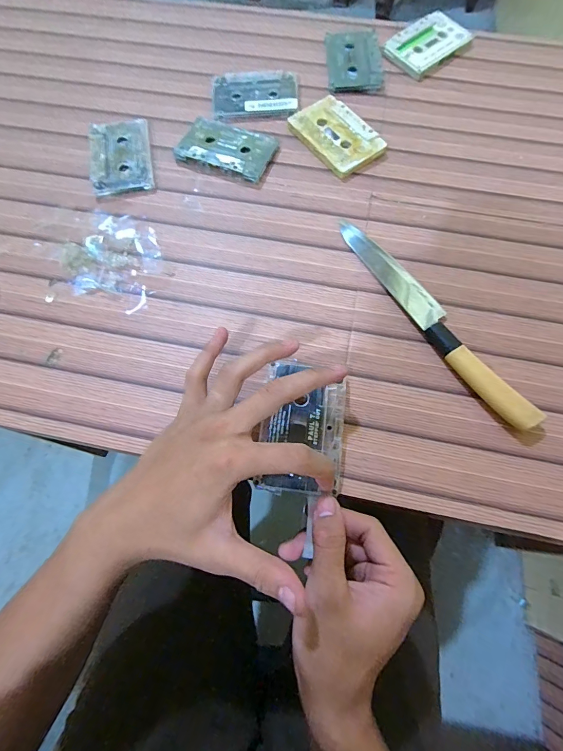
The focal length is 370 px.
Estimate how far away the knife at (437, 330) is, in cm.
32.5
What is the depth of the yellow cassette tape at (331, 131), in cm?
40.6
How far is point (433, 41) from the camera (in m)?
0.449
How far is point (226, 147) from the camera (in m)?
0.396
